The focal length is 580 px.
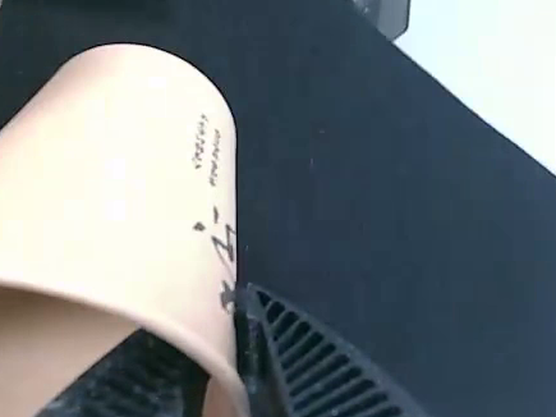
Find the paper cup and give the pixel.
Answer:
[96,195]

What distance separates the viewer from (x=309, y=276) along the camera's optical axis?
349 mm

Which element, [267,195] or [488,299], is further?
[488,299]

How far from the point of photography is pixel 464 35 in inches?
38.39

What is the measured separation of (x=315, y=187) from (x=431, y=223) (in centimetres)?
11.0

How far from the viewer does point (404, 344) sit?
0.375 meters

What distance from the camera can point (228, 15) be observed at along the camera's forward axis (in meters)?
0.390

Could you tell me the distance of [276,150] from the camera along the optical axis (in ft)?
1.218

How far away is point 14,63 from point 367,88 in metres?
0.257

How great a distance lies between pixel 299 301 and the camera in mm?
338

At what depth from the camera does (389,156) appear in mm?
436

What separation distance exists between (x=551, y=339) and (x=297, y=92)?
290mm

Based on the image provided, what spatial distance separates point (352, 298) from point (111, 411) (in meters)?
0.281

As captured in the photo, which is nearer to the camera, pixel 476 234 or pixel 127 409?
pixel 127 409

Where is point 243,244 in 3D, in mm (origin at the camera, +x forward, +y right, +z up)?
(329, -20, -21)

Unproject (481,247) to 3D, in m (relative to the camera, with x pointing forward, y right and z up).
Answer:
(0.461, 0.162, -0.031)

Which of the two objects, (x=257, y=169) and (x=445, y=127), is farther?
(x=445, y=127)

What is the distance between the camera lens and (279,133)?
0.378 metres
